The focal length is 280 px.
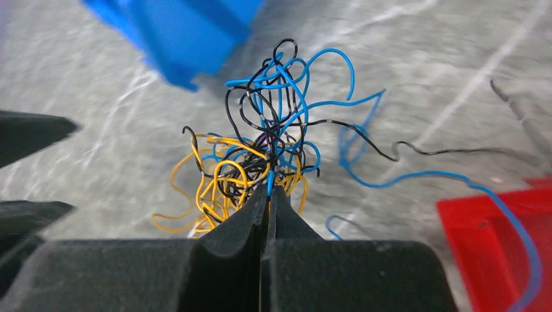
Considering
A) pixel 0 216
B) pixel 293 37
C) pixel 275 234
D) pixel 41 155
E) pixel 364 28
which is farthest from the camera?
pixel 41 155

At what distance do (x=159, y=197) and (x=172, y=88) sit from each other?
0.383 feet

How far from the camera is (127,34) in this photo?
24.9cm

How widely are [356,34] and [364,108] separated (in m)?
0.06

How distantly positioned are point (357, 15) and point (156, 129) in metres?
0.23

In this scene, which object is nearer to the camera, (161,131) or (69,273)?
(69,273)

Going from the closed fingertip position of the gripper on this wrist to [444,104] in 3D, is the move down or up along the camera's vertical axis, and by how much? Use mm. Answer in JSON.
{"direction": "up", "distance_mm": 53}

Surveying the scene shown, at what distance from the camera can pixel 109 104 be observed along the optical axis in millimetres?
345

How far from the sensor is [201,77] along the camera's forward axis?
0.927 ft

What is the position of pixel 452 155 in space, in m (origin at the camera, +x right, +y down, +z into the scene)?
(0.113, 0.000, 0.185)

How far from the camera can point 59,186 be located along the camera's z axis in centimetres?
38.2

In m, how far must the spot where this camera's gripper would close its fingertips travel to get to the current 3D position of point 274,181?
0.005

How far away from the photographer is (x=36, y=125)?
17.6cm

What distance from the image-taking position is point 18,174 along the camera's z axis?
17.04 inches

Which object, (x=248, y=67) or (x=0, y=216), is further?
(x=248, y=67)

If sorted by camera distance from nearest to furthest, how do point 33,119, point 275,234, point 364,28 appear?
point 275,234, point 33,119, point 364,28

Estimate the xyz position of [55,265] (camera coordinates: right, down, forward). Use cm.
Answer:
(-2.5, 1.2, 3.1)

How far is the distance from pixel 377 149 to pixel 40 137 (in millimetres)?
230

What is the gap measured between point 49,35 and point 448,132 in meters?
0.54

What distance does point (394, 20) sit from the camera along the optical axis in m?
0.21

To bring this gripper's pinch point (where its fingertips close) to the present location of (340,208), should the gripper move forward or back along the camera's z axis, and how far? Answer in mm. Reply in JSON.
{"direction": "forward", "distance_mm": 65}

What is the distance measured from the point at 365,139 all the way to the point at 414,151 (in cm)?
3.4

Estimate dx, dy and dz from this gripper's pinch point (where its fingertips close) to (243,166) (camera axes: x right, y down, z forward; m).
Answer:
(-0.015, -0.012, 0.008)

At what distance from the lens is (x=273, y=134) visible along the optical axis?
148 mm

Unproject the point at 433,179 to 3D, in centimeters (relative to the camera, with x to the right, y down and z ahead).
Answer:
(10.2, 1.7, 18.8)

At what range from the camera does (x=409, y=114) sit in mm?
197

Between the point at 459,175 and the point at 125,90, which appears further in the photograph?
the point at 125,90
